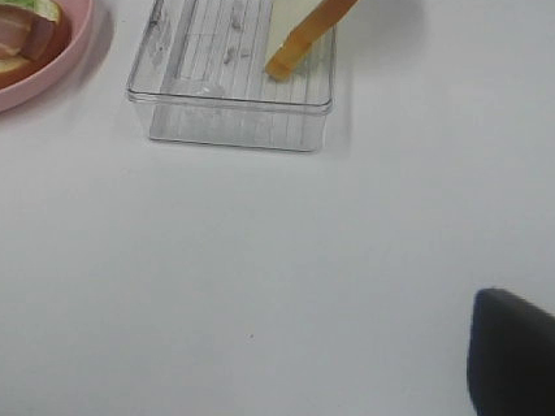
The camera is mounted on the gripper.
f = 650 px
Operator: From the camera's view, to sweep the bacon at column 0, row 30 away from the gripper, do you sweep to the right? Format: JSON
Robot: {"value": "no"}
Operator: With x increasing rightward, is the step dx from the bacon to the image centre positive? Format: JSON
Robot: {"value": "yes"}
